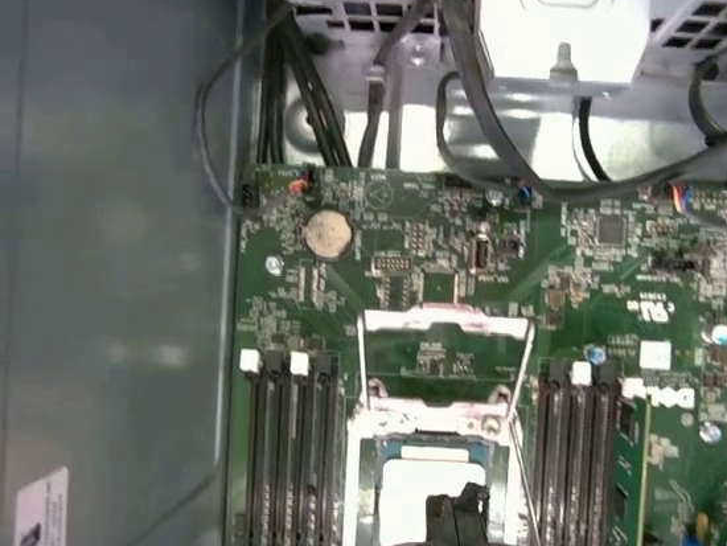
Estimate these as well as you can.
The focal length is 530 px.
Measured across, the coin battery comes to 2 centimetres.
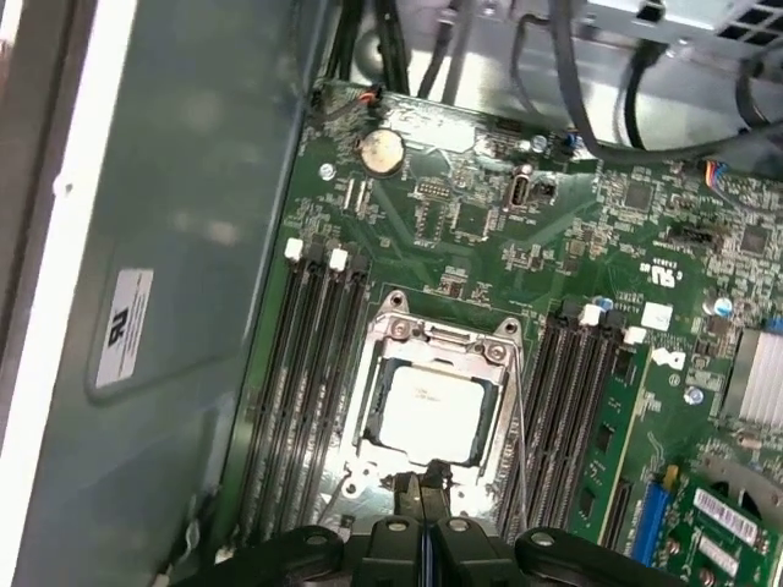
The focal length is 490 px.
Measured across, the cpu comes to 4 centimetres.
